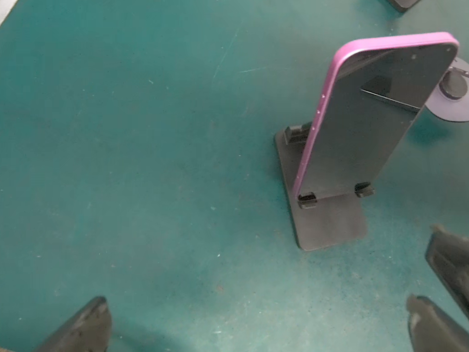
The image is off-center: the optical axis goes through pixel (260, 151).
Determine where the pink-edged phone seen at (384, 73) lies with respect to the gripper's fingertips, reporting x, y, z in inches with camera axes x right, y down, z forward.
(2.7, -3.4, 2.6)
